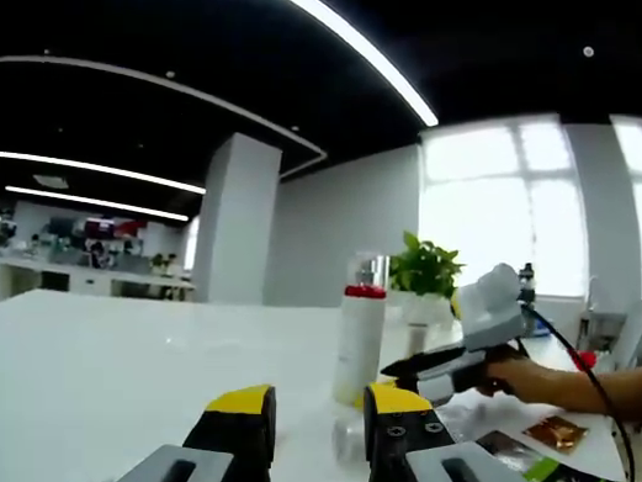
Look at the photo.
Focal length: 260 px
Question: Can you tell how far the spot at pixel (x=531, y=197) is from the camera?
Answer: 172.8 cm

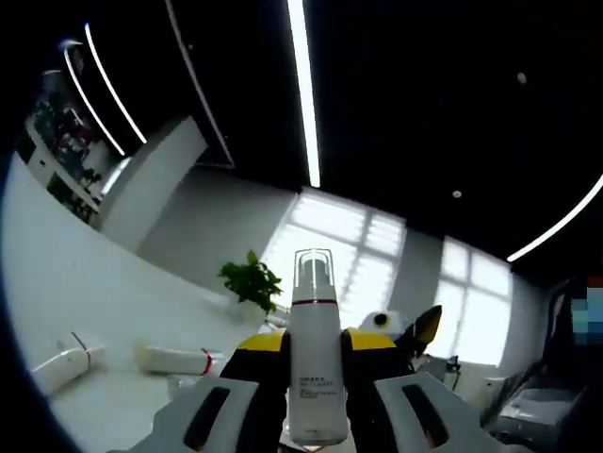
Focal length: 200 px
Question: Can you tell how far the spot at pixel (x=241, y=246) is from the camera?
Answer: 253.6 cm

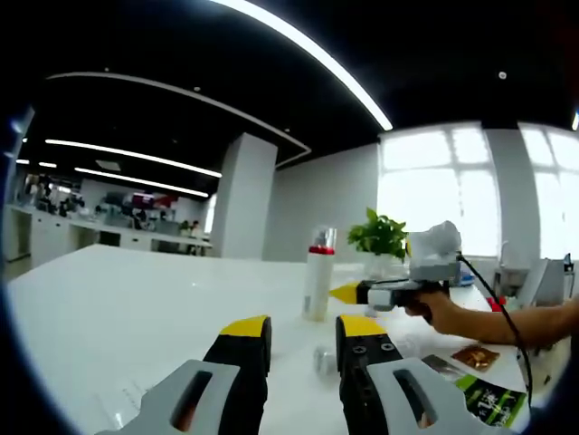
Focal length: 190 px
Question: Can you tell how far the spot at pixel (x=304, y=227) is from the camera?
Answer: 316.1 cm

